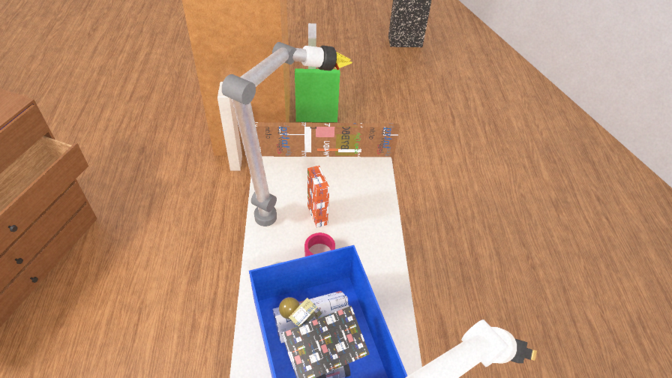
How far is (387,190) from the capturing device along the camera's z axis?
5.814 feet

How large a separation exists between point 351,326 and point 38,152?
1.730 metres

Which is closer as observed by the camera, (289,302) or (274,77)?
(289,302)

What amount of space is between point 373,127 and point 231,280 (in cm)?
113.5

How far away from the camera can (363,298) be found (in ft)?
4.639

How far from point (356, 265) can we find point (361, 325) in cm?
17.4

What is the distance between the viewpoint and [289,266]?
1.380 m

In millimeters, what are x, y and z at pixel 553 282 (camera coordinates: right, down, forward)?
(1082, 465, 2489)

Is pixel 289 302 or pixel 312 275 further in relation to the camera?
pixel 312 275

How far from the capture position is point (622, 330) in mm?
2334

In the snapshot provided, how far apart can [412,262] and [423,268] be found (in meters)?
0.060

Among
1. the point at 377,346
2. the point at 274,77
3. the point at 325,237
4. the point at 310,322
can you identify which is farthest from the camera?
the point at 274,77

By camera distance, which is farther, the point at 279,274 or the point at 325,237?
the point at 325,237

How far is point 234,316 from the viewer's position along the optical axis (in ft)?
7.561

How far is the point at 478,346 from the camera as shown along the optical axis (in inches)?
31.23

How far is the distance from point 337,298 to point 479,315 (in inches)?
48.39

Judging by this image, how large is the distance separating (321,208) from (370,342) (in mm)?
435

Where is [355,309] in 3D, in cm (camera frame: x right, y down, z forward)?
(5.8, 35.2, 146.1)

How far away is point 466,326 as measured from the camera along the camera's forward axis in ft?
7.598

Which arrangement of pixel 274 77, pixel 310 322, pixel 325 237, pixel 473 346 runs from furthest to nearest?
pixel 274 77 → pixel 325 237 → pixel 310 322 → pixel 473 346

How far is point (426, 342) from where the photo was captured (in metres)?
2.258

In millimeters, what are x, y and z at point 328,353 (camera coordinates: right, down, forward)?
(-19, 400, 1214)

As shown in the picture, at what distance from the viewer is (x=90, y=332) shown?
222.6cm
